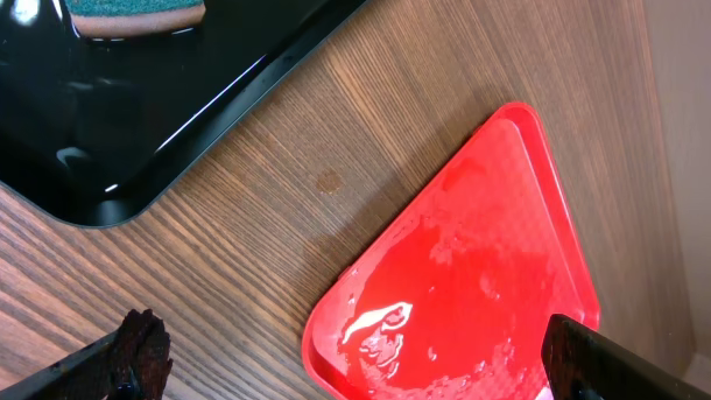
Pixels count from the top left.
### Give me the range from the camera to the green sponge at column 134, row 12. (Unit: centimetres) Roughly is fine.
16 cm

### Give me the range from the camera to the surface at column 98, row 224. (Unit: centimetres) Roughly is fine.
16 cm

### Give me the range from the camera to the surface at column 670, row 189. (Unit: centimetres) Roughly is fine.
59 cm

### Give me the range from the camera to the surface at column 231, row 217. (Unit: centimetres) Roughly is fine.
24 cm

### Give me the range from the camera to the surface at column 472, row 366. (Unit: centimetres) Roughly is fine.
40 cm

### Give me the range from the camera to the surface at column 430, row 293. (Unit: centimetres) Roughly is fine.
34 cm

